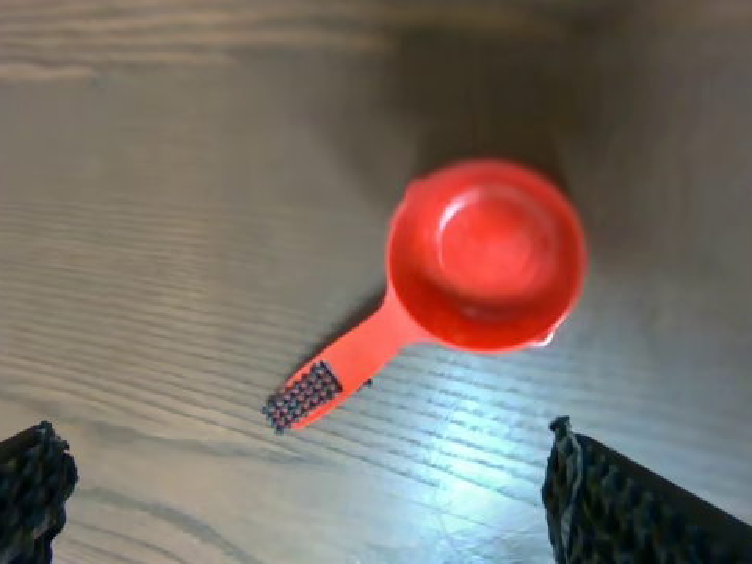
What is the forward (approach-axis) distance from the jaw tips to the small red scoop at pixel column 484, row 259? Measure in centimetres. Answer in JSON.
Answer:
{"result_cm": 10.2}
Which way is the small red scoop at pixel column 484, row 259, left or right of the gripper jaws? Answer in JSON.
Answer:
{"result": "right"}
